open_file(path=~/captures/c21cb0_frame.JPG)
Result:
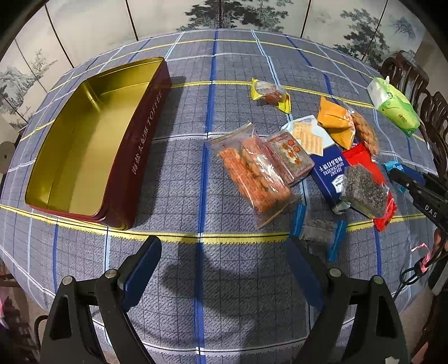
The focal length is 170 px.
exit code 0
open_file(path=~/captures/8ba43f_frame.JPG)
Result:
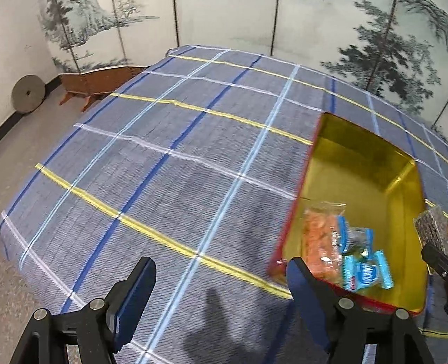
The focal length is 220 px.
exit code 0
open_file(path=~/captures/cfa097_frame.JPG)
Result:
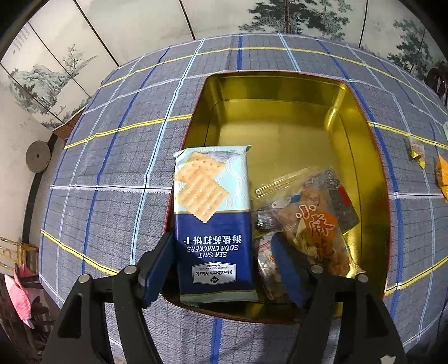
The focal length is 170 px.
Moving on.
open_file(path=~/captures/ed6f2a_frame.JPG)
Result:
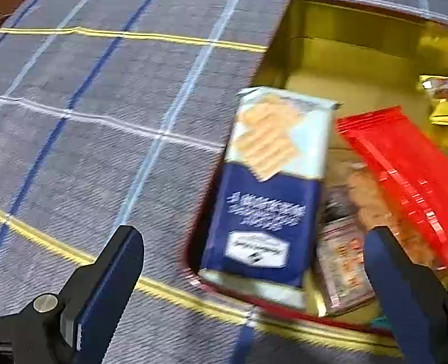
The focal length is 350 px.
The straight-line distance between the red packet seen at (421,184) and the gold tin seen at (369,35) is 6.5 inches.
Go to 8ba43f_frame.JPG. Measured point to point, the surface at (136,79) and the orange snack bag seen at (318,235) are 19.0 inches apart.
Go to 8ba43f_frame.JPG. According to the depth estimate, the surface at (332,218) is 8.1 inches from the camera.
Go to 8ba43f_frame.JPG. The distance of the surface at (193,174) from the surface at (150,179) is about 2.1 inches.
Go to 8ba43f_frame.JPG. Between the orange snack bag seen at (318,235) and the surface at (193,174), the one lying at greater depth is the surface at (193,174).
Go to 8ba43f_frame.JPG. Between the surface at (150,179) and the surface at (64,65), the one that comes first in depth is the surface at (150,179).
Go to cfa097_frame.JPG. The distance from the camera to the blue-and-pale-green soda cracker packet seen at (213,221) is 4.5 inches.
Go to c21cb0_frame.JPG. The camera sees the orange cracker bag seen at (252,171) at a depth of 6.0 inches.
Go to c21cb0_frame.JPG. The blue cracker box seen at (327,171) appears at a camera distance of 6.1 inches.
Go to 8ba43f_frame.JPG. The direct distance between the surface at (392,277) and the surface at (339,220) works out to 4.3 inches.
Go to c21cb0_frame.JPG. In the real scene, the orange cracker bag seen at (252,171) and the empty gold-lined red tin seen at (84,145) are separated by 9.5 inches, point to point.
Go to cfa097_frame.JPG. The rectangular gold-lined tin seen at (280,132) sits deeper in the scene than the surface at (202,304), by 3.2 inches.
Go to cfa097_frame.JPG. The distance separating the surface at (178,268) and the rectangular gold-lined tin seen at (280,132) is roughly 6.9 inches.
